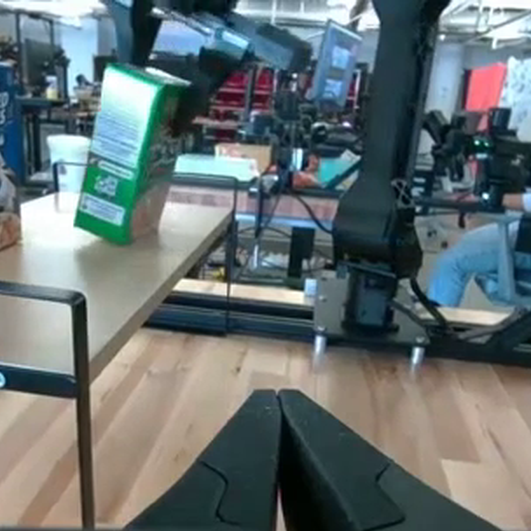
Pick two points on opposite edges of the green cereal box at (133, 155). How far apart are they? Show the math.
Real size ≈ 6.5 cm
Edge pixels: (91, 147), (173, 164)
Apparent size = √((173 - 91)² + (164 - 147)²) = 84 px
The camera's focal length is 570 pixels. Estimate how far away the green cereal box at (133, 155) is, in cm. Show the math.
Distance from the camera = focal length × real size / apparent size = 570 × 6.5 / 84 = 44.1 cm
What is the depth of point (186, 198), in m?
1.639
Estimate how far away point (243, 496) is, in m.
0.064
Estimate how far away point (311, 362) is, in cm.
60.5
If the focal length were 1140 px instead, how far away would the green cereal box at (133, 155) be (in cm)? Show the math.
Distance from the camera = focal length × real size / apparent size = 1140 × 6.5 / 84 = 88.2 cm
